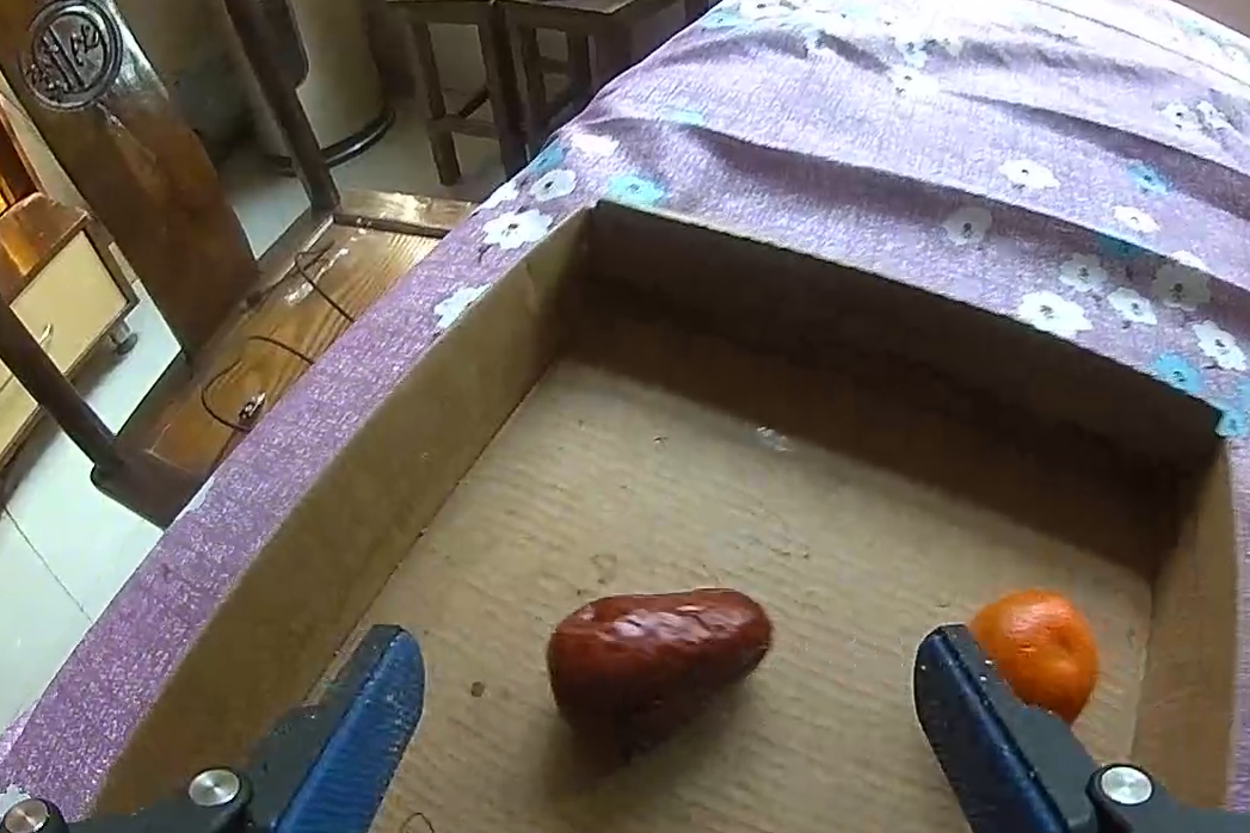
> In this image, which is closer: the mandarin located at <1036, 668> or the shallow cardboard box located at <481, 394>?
the mandarin
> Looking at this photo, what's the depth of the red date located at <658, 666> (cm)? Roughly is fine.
around 14 centimeters
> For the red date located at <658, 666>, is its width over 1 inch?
yes
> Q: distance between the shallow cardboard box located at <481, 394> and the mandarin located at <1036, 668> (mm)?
around 155 millimeters
